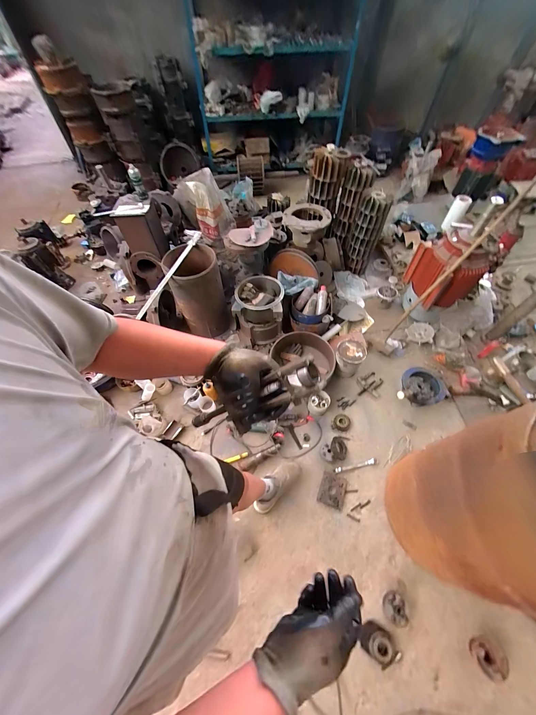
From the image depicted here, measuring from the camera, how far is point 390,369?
175.5 centimetres

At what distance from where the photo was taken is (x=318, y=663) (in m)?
0.31

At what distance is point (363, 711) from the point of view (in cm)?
101.4

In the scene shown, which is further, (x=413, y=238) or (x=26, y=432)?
(x=413, y=238)

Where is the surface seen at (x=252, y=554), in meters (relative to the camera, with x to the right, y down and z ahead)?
(-0.074, 0.944, 1.232)

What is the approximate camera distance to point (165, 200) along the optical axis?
2.33m

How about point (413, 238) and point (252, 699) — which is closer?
point (252, 699)

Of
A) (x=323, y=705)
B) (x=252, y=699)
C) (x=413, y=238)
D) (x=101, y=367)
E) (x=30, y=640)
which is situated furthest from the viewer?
(x=413, y=238)

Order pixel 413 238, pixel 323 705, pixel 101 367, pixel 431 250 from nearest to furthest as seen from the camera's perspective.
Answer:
pixel 101 367, pixel 323 705, pixel 431 250, pixel 413 238

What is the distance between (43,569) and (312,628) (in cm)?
33.0

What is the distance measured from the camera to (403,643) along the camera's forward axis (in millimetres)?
1113

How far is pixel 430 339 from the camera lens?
1.81 m

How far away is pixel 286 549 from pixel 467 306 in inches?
71.23

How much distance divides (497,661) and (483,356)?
1.59 m

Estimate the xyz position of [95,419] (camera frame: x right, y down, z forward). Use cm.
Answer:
(-17.7, 6.4, 26.4)

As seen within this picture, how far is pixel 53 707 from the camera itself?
157mm

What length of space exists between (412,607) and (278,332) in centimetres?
158.6

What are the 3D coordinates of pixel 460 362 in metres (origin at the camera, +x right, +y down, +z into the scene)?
(1.295, 0.035, 1.725)

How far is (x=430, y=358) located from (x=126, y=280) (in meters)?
2.47

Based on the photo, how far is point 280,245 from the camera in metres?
1.99

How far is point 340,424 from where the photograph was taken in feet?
5.10

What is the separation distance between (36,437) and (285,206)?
2428mm
